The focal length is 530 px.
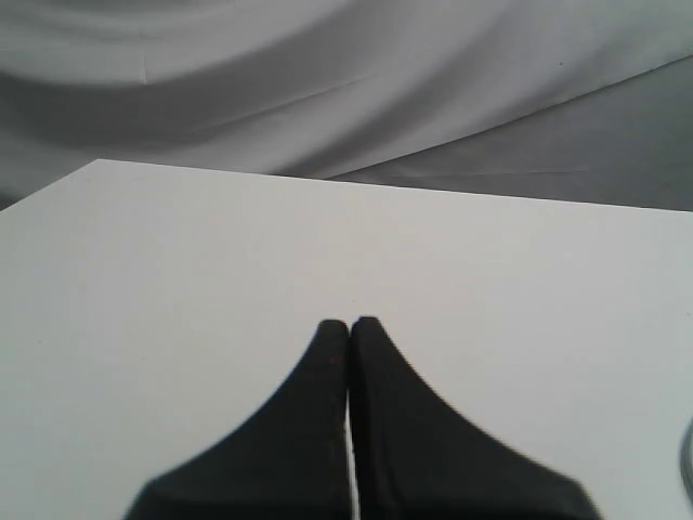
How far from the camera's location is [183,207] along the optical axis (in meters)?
0.66

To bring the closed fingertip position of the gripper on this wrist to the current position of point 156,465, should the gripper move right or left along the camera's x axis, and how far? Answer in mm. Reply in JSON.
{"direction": "left", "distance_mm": 118}

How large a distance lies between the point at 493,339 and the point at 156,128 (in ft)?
3.37

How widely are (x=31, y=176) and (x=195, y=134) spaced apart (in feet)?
1.47

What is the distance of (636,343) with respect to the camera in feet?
1.40

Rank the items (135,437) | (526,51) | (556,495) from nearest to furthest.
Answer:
1. (556,495)
2. (135,437)
3. (526,51)

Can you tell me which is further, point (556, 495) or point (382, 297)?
point (382, 297)

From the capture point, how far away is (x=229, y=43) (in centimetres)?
111.2

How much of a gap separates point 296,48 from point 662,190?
2.793ft

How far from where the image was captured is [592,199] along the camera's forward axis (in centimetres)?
120.9

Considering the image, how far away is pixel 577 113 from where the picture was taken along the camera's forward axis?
3.678 feet

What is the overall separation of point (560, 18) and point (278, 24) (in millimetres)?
548

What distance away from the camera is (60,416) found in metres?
0.37

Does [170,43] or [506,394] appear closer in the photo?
[506,394]

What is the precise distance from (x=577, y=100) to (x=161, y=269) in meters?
0.93

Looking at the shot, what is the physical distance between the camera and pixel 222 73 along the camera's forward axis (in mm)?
1142

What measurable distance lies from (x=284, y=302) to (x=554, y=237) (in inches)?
12.12

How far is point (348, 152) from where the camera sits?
3.979 feet

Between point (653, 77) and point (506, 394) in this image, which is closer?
point (506, 394)

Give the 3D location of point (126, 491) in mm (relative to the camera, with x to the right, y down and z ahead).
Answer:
(-128, 150, 316)

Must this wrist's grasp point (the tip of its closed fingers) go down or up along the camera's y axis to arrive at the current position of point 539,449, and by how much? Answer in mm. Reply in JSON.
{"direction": "down", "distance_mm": 102}

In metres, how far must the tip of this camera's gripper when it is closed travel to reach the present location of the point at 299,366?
0.03

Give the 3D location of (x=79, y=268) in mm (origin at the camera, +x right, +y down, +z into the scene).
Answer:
(-264, 32, 534)

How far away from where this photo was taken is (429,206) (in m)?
0.66

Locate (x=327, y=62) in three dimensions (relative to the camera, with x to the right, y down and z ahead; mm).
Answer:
(-36, -362, 1115)

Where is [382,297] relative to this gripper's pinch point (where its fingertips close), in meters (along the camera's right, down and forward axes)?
(0.033, 0.024, 0.367)

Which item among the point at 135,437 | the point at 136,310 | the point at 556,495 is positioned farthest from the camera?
the point at 136,310
